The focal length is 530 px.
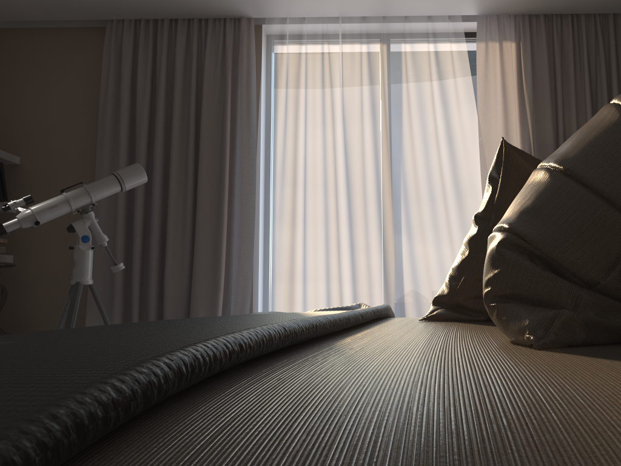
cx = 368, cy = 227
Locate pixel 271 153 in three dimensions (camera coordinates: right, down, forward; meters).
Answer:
(-0.63, -0.49, 3.48)

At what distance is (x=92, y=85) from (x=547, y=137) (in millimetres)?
3042

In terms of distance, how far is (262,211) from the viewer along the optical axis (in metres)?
3.43

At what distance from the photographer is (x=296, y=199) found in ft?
11.4

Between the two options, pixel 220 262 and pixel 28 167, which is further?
pixel 28 167

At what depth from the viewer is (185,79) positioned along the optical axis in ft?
11.5

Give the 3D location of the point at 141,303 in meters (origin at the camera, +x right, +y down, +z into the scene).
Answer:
(-1.41, 0.47, 3.31)

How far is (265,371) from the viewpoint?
0.47 meters

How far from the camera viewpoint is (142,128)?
3.41 m

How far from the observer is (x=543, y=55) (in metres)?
3.49

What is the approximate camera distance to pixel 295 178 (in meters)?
3.46

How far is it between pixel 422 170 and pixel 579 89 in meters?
1.17

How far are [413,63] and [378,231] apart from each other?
3.78ft

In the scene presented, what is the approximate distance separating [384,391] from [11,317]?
3.85 metres

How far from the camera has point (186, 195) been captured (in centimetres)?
335

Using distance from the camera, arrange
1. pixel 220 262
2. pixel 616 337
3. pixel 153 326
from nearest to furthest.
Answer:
pixel 616 337, pixel 153 326, pixel 220 262

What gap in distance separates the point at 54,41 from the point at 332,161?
2099mm

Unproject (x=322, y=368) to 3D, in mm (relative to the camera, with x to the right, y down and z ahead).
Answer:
(-42, 127, 482)

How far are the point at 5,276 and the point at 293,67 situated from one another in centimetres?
231

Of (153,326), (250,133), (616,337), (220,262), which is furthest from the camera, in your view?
(250,133)

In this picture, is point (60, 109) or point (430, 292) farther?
point (60, 109)

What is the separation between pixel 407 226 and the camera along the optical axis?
3.43 m

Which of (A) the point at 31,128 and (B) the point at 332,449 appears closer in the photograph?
(B) the point at 332,449
